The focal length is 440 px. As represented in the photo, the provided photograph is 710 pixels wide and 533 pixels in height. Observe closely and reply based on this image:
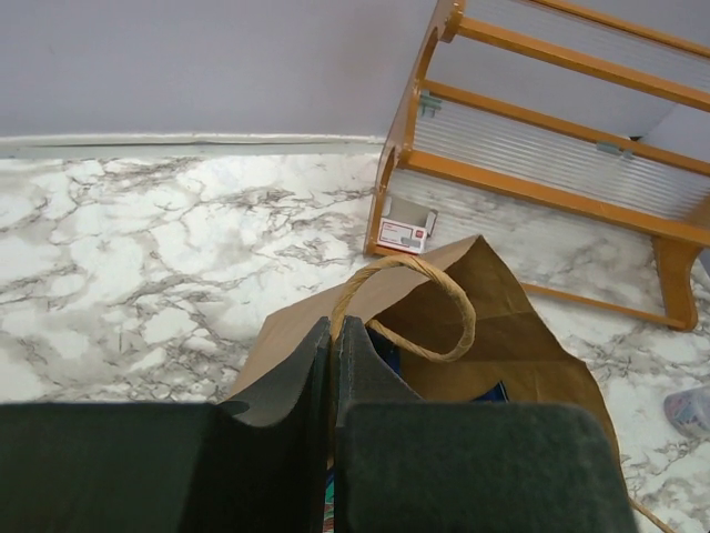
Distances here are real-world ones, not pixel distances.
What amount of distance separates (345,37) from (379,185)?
190mm

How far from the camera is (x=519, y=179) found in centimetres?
50.5

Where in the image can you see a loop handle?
[448, 318]

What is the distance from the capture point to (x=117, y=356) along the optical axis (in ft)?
1.557

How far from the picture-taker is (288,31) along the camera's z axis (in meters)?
0.520

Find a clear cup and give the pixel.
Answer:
(691, 411)

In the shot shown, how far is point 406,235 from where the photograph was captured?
23.21 inches

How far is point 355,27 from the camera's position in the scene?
0.532m

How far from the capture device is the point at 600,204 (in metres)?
0.508

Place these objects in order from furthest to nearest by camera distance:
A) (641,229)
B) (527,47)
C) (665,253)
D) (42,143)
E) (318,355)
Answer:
(665,253) > (42,143) > (641,229) > (527,47) > (318,355)

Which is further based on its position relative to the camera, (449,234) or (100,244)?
(449,234)

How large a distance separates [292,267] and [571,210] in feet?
1.140

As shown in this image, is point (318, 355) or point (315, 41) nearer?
point (318, 355)

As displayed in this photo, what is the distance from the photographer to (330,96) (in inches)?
24.37

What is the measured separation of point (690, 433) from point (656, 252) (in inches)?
11.27

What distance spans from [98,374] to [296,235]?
0.926ft

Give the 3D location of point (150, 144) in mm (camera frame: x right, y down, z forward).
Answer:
(-293, -179, 607)

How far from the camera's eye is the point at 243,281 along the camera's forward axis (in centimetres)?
54.4

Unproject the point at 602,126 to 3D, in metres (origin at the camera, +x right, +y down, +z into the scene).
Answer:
(0.454, -0.272, 0.802)
